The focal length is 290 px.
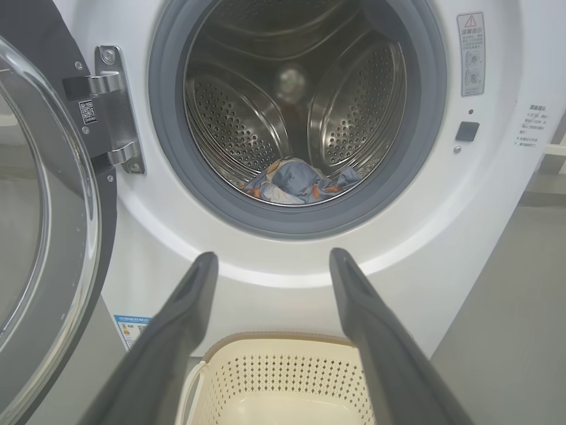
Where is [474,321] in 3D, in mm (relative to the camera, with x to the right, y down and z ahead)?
(417, 237, 620)

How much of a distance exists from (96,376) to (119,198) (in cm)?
34.9

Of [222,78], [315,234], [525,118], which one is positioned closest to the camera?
[525,118]

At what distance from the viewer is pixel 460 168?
0.337m

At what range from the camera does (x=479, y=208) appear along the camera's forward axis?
34.7 cm

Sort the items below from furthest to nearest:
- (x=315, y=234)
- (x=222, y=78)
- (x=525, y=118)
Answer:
(x=222, y=78) > (x=315, y=234) > (x=525, y=118)

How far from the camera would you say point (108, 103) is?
0.908 ft

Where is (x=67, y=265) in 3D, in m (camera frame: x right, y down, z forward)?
(-0.169, 0.042, 0.221)

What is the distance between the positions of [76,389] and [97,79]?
495mm

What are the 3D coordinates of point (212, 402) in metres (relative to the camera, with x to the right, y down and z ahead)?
(-0.104, 0.282, 0.426)

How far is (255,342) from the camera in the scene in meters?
0.439

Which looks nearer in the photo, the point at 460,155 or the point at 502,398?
the point at 460,155

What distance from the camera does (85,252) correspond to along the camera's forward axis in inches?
7.80

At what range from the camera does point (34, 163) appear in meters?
0.211

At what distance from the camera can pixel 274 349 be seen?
447 mm

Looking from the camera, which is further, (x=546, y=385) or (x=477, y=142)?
(x=546, y=385)

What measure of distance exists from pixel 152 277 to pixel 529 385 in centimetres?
67.2

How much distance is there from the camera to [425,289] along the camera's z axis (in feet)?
1.364

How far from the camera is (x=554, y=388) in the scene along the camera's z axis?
49.8 cm

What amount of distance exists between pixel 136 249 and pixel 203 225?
96 mm

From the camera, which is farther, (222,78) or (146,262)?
(222,78)

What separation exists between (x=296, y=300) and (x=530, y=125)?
358mm

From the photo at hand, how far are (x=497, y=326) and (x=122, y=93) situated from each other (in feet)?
2.607
